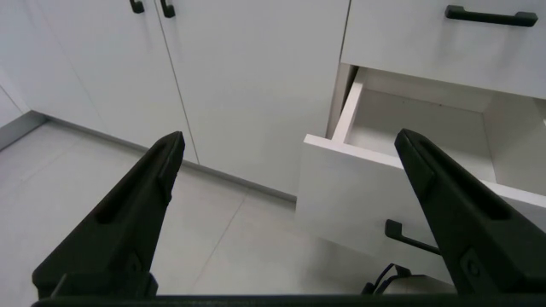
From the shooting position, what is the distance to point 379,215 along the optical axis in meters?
0.392

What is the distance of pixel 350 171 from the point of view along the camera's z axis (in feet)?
1.139

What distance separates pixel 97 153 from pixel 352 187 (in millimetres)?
975

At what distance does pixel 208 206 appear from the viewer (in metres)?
0.864

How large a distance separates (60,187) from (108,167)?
15.6cm

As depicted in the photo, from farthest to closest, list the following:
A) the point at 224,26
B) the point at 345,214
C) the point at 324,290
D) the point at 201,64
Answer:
the point at 324,290 → the point at 201,64 → the point at 224,26 → the point at 345,214

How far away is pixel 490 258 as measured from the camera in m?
0.073

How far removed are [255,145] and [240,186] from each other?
0.246m

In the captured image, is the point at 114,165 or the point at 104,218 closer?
the point at 104,218

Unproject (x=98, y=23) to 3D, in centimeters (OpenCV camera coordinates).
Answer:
(-40.4, -31.0, 64.2)

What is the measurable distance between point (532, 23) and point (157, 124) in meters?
0.809

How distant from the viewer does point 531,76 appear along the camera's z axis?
0.401 m

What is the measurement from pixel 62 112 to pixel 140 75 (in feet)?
1.554

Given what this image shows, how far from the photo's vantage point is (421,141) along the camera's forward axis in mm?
116

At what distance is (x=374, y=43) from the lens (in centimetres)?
45.2

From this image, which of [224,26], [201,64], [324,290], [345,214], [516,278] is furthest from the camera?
[324,290]

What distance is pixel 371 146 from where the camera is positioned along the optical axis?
1.928ft

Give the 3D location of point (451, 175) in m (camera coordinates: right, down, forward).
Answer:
(0.064, 0.007, 0.098)

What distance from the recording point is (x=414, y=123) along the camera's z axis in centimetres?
63.1

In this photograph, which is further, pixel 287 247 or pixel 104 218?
pixel 287 247

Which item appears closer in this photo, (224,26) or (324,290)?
(224,26)

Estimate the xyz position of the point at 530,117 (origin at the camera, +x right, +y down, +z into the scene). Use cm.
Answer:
(44.8, -6.7, 47.4)

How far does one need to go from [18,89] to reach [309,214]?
114.3 centimetres
